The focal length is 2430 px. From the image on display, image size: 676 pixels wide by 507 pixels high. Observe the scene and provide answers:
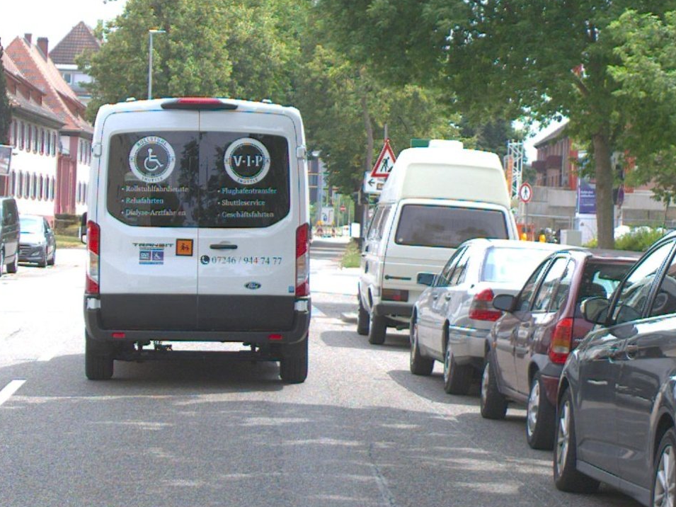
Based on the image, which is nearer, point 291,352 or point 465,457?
point 465,457

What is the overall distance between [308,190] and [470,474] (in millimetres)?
6042

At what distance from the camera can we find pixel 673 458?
11751mm

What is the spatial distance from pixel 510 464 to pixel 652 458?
129 inches

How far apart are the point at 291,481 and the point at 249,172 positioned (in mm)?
6830

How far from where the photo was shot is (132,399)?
19.4 m

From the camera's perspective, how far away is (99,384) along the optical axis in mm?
21046

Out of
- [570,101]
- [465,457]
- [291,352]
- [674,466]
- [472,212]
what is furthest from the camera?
[570,101]

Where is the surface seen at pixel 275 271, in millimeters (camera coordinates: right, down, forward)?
(-521, 150, 20394)

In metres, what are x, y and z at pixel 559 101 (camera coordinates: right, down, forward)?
(4.31, -2.94, 47.48)

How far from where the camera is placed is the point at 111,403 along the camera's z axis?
62.7 ft

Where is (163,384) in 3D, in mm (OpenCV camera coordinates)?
(-1519, 1140, 21134)

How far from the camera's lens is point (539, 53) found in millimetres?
42735

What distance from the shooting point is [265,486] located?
13534 millimetres

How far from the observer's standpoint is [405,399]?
2032 centimetres

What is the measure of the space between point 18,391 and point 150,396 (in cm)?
110

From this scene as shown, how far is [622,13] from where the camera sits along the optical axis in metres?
41.6

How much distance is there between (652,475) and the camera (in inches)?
484

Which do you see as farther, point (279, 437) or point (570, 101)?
point (570, 101)

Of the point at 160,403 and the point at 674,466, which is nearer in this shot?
the point at 674,466

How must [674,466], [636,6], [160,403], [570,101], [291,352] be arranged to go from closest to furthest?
[674,466], [160,403], [291,352], [636,6], [570,101]

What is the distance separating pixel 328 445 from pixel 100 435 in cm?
163

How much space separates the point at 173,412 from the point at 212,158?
2799mm
